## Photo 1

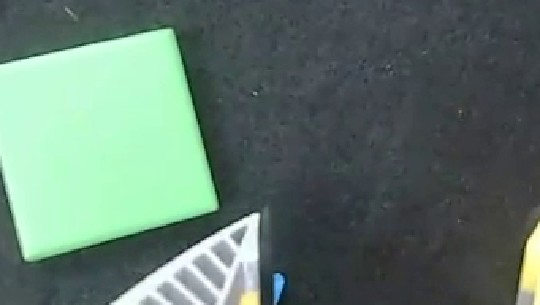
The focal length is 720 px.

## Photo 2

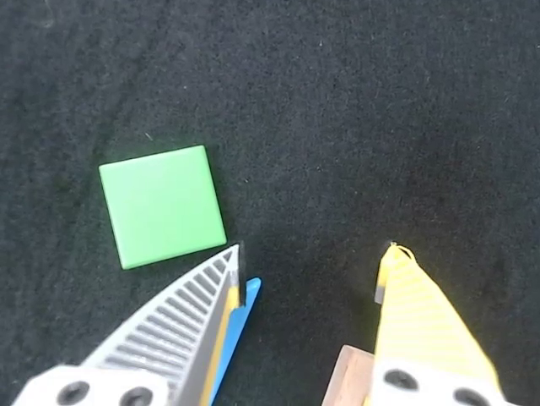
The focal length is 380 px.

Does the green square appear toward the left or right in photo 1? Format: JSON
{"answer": "left"}
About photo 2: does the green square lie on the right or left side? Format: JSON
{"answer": "left"}
